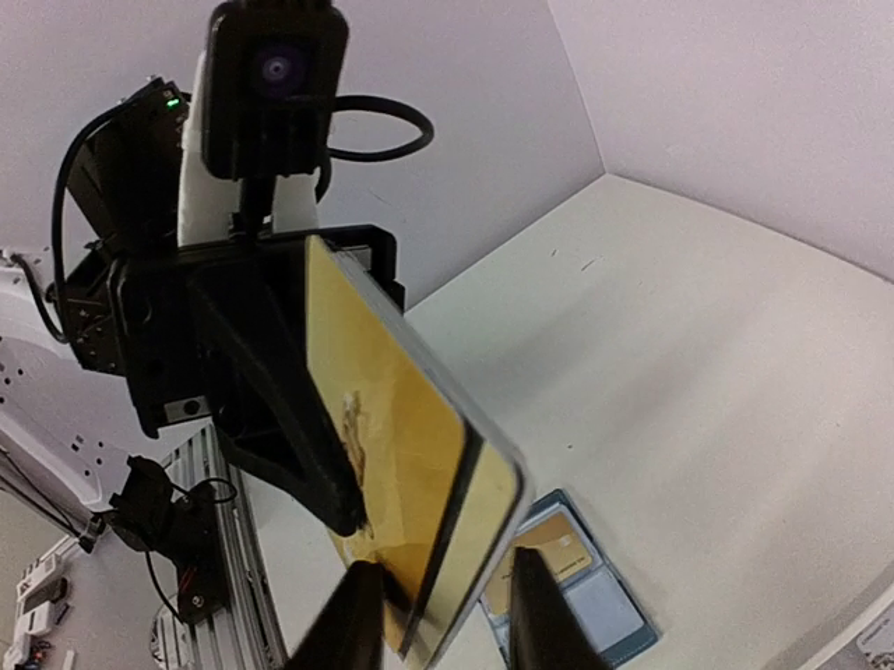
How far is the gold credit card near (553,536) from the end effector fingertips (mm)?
292 millimetres from the fingertips.

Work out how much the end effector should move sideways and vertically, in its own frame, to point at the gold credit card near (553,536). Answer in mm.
It's 95 millimetres right and 209 millimetres down.

